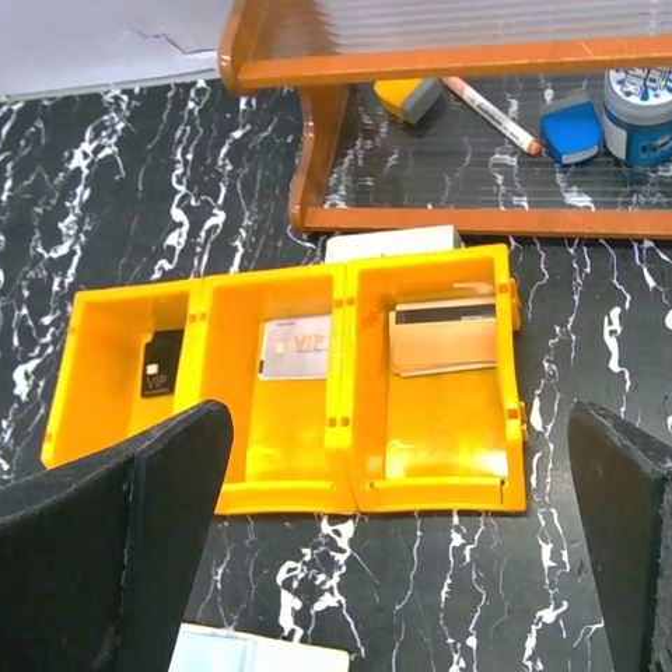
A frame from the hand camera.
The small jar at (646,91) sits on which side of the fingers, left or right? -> Right.
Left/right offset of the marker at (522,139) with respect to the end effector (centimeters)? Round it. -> Right 9 centimeters.
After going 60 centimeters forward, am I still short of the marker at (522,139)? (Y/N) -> N.
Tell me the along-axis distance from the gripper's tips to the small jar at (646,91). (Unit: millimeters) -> 328 millimeters.
